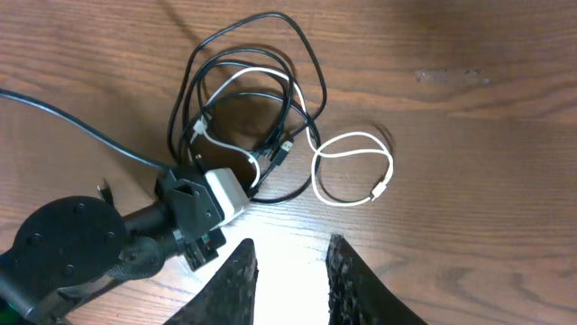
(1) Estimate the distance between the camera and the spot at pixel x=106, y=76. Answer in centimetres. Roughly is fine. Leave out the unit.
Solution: 37
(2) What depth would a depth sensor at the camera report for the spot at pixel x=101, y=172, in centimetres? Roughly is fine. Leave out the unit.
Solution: 39
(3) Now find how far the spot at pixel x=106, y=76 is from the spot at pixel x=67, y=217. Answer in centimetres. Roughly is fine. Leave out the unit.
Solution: 25
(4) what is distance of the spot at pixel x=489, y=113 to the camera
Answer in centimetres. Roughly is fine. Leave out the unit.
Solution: 33
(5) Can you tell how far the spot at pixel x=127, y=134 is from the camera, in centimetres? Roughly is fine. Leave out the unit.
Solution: 38
